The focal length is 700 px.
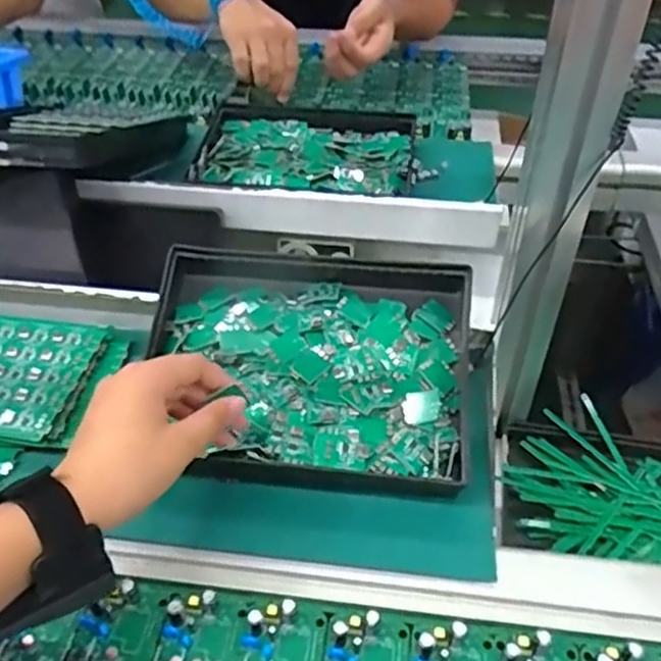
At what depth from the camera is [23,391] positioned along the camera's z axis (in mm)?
496

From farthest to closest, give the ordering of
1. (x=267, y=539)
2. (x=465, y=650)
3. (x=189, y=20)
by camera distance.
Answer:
1. (x=189, y=20)
2. (x=267, y=539)
3. (x=465, y=650)

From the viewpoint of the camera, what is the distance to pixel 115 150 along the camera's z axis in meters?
0.613

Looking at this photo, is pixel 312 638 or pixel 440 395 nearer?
pixel 312 638

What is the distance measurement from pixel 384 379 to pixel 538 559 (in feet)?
0.488

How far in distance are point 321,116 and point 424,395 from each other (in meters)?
0.445

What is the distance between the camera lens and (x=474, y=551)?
17.10 inches

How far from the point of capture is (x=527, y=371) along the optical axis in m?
0.582

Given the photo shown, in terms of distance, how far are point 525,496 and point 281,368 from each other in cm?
23.2

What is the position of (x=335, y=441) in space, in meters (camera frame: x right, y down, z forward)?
(0.003, 0.071, 0.450)

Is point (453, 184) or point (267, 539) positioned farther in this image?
point (453, 184)

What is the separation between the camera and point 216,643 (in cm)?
40.3

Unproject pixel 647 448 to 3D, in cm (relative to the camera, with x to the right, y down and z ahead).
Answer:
(28.0, 10.4, 61.8)

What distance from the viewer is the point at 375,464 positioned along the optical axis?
0.444m

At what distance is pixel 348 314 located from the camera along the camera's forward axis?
0.518 m

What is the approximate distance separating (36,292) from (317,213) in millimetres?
262

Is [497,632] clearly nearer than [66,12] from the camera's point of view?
Yes

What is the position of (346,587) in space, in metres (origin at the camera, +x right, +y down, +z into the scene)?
(0.010, 0.155, 0.423)

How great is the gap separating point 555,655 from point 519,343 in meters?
0.238

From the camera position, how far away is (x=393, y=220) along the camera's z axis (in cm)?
66.3

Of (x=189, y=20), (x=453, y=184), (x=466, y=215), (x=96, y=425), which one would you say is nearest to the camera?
(x=96, y=425)

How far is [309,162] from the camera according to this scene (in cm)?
71.3

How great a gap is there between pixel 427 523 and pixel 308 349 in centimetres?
14.3
